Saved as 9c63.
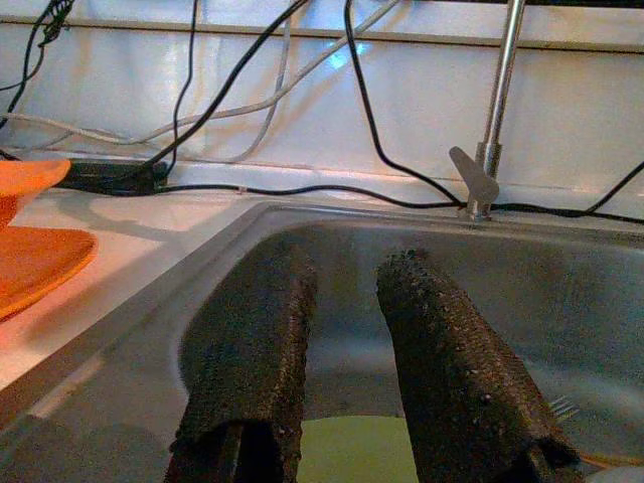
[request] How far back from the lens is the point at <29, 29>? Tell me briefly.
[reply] The depth is 52.0 centimeters.
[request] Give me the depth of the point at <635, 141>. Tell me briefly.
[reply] That's 48.5 centimeters.
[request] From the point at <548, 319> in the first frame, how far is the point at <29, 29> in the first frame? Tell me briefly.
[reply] Straight line: 73.4 centimeters.
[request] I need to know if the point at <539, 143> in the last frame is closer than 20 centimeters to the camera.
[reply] no
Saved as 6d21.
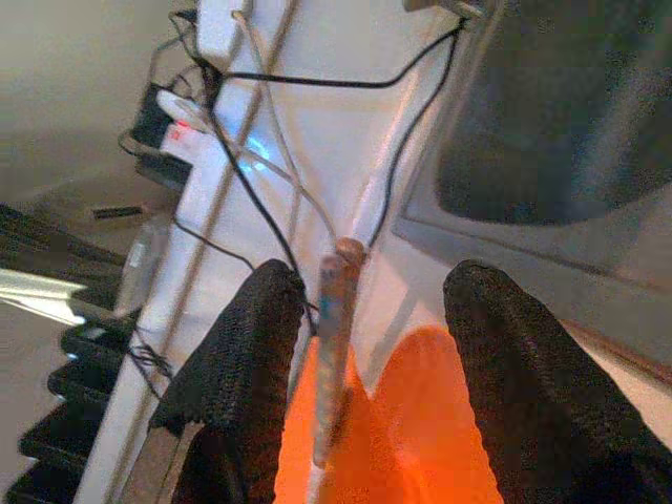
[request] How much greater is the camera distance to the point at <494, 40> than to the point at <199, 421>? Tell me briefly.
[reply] It's 36.6 centimeters deeper.
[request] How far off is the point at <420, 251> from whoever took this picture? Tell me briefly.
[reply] Looks like 35.6 centimeters.
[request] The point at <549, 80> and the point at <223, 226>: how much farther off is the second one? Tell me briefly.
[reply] The point at <223, 226> is 8.9 centimeters farther back.
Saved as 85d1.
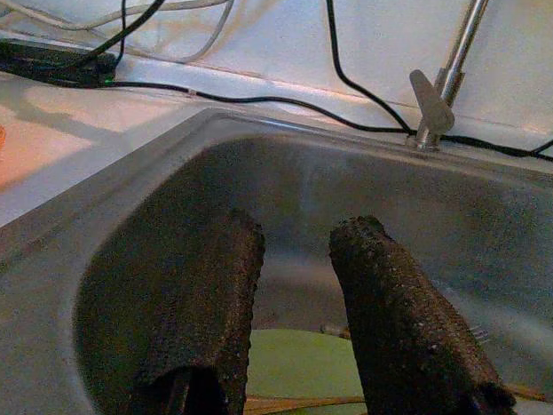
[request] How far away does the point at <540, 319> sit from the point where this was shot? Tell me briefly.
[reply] That's 40.7 centimeters.
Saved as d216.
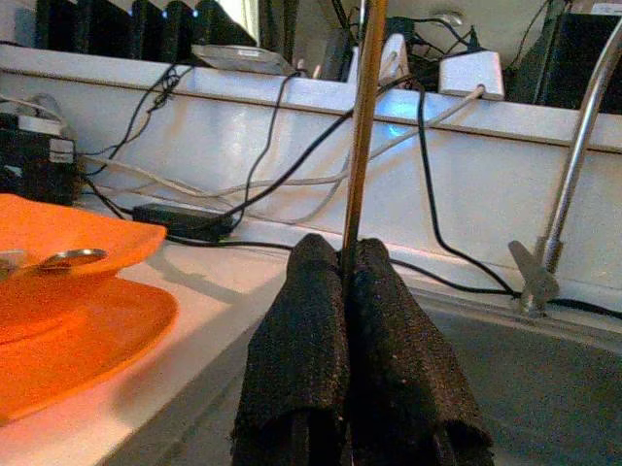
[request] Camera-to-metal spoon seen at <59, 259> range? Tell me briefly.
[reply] It's roughly 17.6 centimeters from the lens.
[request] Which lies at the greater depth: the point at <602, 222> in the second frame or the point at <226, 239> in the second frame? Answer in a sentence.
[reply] I'd go with the point at <226, 239> in the second frame.
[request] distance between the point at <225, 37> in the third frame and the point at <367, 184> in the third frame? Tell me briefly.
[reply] Looks like 25.1 centimeters.
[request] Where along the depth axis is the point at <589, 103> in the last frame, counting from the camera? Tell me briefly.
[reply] It's 40.3 centimeters away.
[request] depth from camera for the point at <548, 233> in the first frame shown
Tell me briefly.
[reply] It's 44.3 centimeters away.
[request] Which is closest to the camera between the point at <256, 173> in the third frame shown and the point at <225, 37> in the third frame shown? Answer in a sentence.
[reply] It looks like the point at <256, 173> in the third frame shown is nearer.
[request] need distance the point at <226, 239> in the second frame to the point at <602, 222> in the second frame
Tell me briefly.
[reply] ~43.9 centimeters
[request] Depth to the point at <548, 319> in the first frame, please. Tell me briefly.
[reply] Estimated at 45.4 centimeters.
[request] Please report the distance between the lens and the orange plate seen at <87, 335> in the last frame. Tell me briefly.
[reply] The depth is 23.6 centimeters.
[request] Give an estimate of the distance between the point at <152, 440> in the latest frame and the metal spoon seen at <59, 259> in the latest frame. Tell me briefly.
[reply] Around 9.2 centimeters, point to point.
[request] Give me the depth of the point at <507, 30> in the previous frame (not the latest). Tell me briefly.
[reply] Approximately 40.7 centimeters.
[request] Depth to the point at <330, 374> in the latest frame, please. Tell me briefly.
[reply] Approximately 5.6 centimeters.
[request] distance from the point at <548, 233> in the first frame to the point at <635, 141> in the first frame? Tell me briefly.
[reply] Close to 17.7 centimeters.
